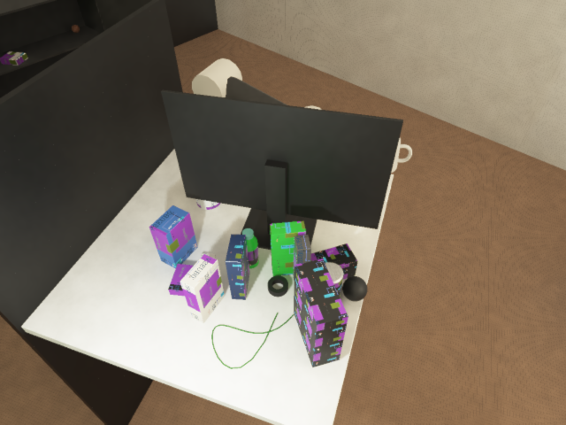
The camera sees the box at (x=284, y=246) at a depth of 1.09 m.
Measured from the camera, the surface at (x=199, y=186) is 1.24 m away.
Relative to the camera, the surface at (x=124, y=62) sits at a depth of 1.21 m.
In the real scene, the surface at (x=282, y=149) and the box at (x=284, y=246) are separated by 0.25 m, point to point.
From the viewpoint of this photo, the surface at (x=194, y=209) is 1.36 m away.
